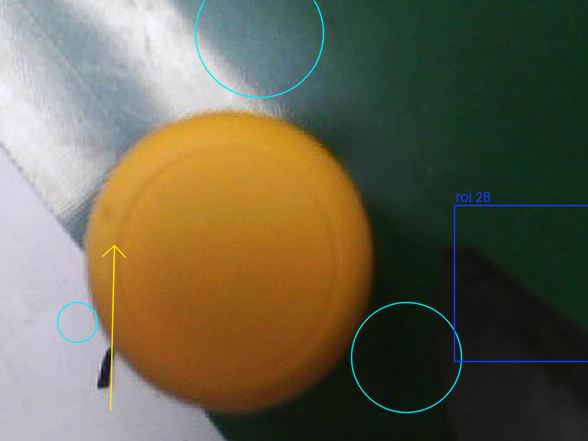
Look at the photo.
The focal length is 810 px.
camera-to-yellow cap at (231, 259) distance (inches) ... 4.1
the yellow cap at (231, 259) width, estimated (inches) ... 1.5
